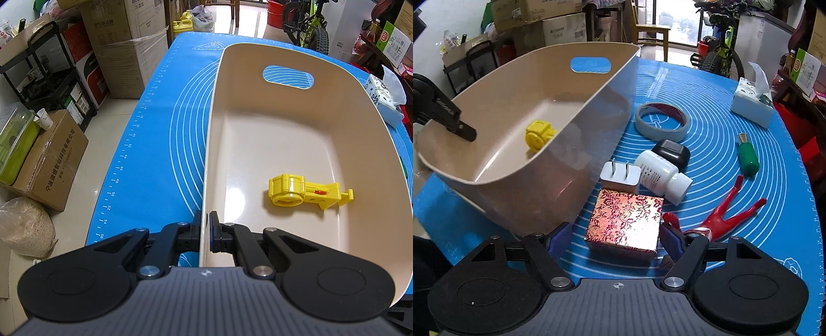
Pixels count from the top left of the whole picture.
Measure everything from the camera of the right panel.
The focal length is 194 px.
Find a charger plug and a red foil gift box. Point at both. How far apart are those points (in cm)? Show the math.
Charger plug: at (621, 175), depth ≈ 17.3 cm
Red foil gift box: at (626, 222), depth ≈ 15.3 cm
Offset across the image ≈ 3.8 cm
Depth offset = 17.3 − 15.3 = 2.0 cm
Straight-line distance = √(offset across the image² + depth offset²) = √(3.8² + 2.0²) = 4.3 cm
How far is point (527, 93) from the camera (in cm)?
28.8
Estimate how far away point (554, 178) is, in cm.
11.5
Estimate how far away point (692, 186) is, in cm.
21.9
